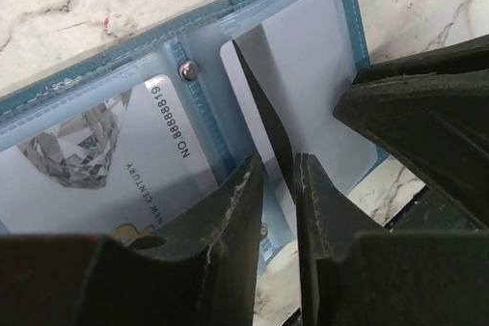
Please find the distance between the plain silvery-grey card at (313, 58) and the gripper's fingertips.
(A) 1.7 in
(B) 2.7 in
Answer: (A) 1.7 in
Please find the distance between the card holder at (354, 21) and the gripper's fingertips.
(A) 1.4 in
(B) 2.8 in
(C) 5.4 in
(D) 10.7 in
Answer: (B) 2.8 in
